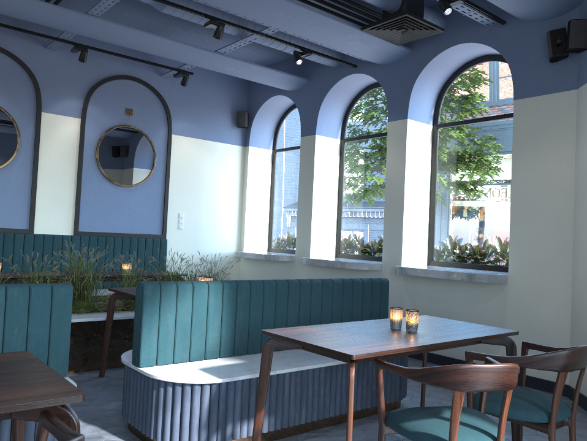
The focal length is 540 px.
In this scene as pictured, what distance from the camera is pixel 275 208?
8.89 m

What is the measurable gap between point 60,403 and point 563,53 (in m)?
4.82

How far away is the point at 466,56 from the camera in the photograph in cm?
606

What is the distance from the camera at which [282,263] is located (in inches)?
309

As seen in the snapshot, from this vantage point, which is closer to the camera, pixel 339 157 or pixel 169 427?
pixel 169 427

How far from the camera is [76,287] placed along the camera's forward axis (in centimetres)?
537

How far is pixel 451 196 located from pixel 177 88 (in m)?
4.29

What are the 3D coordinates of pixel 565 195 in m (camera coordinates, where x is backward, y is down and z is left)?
(-4.79, -0.22, -2.41)

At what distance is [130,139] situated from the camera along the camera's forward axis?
756cm

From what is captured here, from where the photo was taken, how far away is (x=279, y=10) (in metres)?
5.14

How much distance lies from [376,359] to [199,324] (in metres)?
1.35

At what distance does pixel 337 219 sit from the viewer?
25.3ft

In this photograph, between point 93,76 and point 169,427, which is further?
point 93,76

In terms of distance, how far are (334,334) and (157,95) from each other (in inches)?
231

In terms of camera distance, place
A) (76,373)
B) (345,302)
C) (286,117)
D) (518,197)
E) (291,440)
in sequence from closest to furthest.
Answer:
(291,440) < (345,302) < (76,373) < (518,197) < (286,117)

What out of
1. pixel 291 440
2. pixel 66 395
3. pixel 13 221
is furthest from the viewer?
pixel 13 221

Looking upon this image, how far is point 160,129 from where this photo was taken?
25.8 feet

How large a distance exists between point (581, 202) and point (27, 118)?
6.23 m

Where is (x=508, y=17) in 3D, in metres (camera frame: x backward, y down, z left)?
(-5.30, -1.99, -2.12)

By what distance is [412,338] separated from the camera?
2.88m

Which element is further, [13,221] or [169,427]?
[13,221]

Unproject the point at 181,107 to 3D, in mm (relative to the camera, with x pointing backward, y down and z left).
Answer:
(-8065, -1682, 1667)

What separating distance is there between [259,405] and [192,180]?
567 cm
